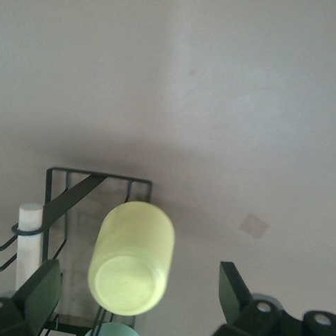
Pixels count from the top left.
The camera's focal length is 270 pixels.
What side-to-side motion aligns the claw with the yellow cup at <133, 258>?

0.8cm left

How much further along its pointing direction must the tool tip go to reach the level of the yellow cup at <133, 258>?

2.1cm

